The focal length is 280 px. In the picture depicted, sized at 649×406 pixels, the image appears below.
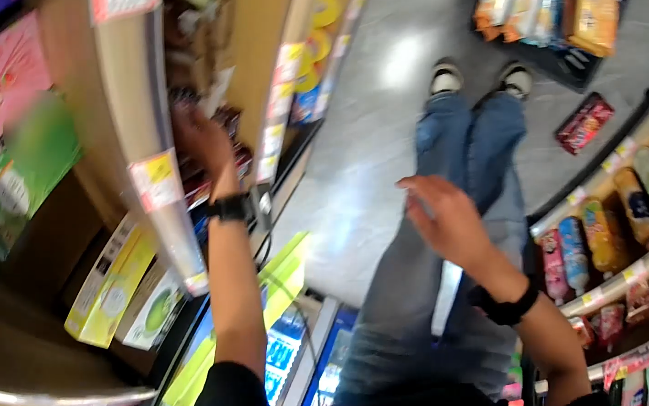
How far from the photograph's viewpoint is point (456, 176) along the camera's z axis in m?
0.631

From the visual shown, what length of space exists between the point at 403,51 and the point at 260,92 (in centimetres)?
51.2

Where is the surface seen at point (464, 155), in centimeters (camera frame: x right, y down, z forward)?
(36.9, -12.3, 67.1)

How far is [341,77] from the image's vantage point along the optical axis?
32.43 inches

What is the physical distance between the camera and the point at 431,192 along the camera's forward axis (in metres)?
0.314

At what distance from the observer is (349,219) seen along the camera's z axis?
1.428 metres

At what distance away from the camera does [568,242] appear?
0.702 metres

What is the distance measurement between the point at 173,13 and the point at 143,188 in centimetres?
25.1

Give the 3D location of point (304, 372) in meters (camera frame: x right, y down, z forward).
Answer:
(-0.165, 1.233, 1.786)

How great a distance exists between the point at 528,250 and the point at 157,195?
117.0 centimetres

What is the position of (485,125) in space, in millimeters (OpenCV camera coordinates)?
(433, -204, 651)

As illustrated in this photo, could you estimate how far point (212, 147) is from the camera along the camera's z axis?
1.170 ft

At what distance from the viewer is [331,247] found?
5.540ft

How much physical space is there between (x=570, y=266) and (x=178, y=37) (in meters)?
1.165

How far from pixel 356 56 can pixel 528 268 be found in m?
0.982

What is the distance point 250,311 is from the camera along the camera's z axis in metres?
0.332

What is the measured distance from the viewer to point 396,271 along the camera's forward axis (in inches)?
19.66
